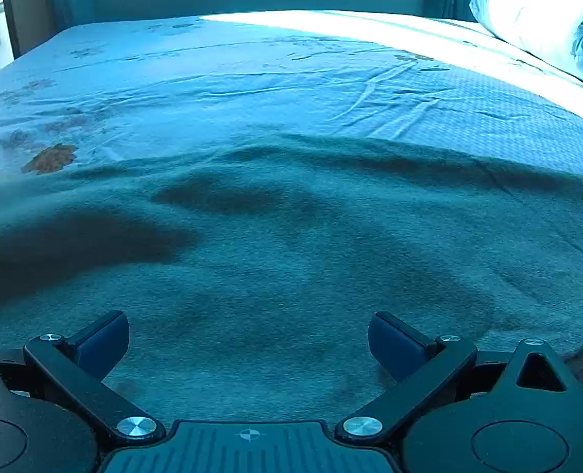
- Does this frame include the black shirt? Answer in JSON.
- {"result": false}
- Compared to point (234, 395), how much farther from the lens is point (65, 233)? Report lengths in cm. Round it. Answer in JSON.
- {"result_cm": 4}
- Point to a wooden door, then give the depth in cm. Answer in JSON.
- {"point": null, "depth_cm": null}
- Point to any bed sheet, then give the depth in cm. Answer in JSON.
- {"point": [302, 84], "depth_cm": 44}
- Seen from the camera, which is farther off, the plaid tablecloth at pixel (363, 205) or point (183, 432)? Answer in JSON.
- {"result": null}
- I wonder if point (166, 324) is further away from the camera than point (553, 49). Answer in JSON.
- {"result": false}
